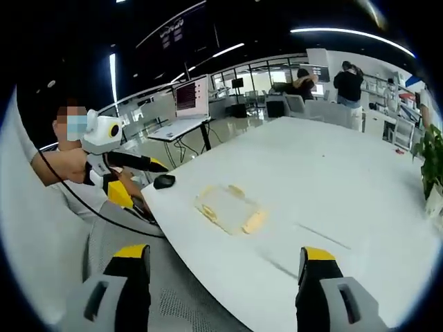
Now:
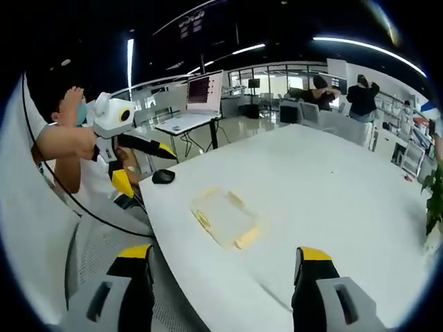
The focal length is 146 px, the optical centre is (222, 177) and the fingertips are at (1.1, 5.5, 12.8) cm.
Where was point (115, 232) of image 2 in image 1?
[131, 233]
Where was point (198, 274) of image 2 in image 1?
[211, 262]
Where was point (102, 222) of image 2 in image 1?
[117, 225]
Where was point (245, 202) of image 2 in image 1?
[245, 192]
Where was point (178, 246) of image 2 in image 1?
[189, 241]
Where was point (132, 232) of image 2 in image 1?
[145, 233]
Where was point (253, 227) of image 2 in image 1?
[257, 213]
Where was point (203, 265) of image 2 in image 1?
[215, 254]
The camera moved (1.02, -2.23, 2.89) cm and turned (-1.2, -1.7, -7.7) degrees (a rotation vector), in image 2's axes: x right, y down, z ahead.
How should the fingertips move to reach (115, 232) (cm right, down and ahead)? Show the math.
In image 1: (131, 233)
Lens distortion: too large to triangulate
Depth ≈ 21.4 cm
Right of the camera ≈ -20.8 cm
Down from the camera ≈ 10.7 cm
Offset = (right, down, depth) − fingertips = (-20.8, 10.7, 21.4) − (1.1, 5.5, 12.8) = (-21.9, 5.2, 8.6) cm
Between the fingers? no
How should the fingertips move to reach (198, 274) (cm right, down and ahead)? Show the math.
In image 1: (211, 262)
Lens distortion: too large to triangulate
Depth ≈ 22.9 cm
Right of the camera ≈ -4.6 cm
Down from the camera ≈ 18.4 cm
Offset = (right, down, depth) − fingertips = (-4.6, 18.4, 22.9) − (1.1, 5.5, 12.8) = (-5.7, 12.9, 10.1) cm
Between the fingers? no
